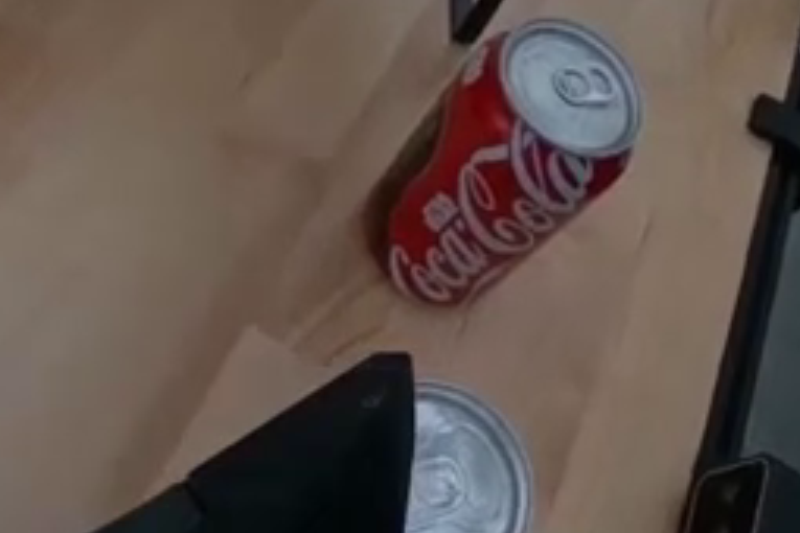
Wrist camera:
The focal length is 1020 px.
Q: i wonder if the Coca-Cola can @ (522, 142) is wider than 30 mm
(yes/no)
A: Yes
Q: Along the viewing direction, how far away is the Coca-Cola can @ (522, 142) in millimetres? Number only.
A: 323
